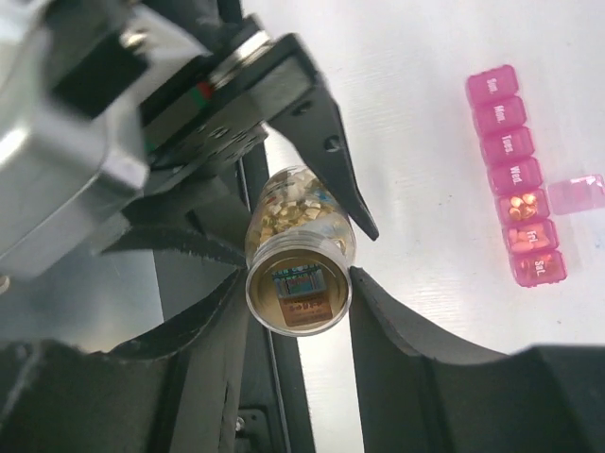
Any idea how far the spot at pixel (495, 157) is from the spot at pixel (312, 116) (cm)? Roughly is fine. Digits only.
25
Find the depth of the spot at pixel (495, 157). (in cm) Roughly is fine. Digits only.
33
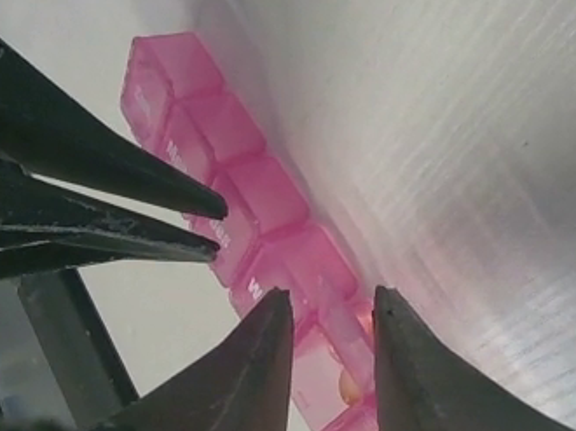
Any idea how far the spot at pixel (342, 403) is from the spot at pixel (472, 124) (cm)? Roughly is fine. Digits only.
9
Find the depth of the spot at pixel (72, 294). (in cm) Roughly is fine. Digits only.
48
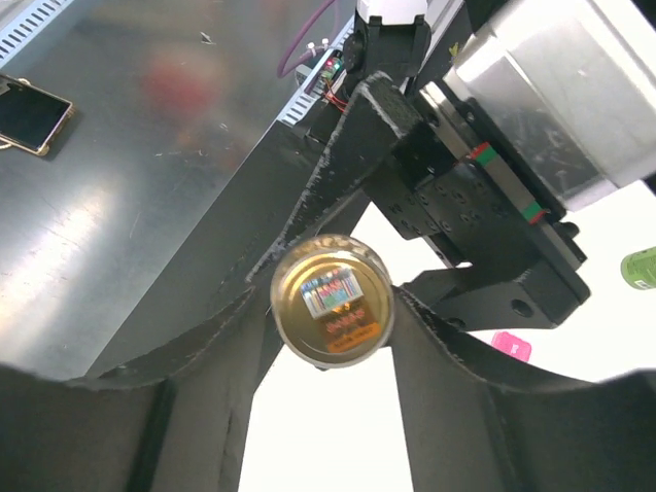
Any idea how far the spot at pixel (420, 399) is from the spot at pixel (408, 61) (cm)? Roughly is fine. Digits only.
42
Find the depth of the spot at pixel (521, 392). (in cm) Roughly is fine. Digits only.
5
